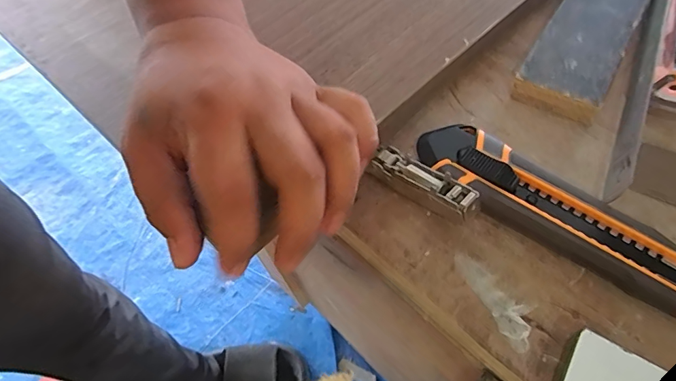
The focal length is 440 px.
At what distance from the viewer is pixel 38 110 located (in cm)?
145.3

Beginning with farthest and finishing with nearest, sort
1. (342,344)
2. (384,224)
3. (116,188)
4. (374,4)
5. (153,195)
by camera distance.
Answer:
(116,188) > (342,344) > (374,4) > (384,224) > (153,195)

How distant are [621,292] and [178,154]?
235 millimetres

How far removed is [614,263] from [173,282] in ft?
3.382

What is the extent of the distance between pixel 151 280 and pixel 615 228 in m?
1.065

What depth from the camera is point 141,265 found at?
44.62 inches

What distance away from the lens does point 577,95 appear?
26.0 centimetres

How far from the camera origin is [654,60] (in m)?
0.260

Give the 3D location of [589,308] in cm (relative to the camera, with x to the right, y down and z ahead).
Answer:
(12.9, 6.1, 21.0)

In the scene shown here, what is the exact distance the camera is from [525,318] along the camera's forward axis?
0.213 m

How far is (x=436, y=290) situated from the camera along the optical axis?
0.228 metres

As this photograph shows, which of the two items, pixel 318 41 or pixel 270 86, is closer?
pixel 270 86

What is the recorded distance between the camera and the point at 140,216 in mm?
1217

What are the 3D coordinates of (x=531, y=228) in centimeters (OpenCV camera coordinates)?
(10.4, 2.1, 22.5)

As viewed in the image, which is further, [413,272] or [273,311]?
[273,311]

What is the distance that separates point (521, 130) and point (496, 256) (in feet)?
0.310

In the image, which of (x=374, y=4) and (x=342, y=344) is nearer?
(x=374, y=4)

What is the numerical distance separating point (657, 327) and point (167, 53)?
0.278 m

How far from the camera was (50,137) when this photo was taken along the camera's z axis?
138.1 centimetres

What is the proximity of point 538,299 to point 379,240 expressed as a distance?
3.55 inches

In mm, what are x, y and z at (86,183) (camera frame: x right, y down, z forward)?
(-643, -21, 1283)

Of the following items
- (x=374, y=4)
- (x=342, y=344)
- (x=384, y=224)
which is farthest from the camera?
(x=342, y=344)

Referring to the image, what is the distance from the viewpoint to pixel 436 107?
0.295 metres
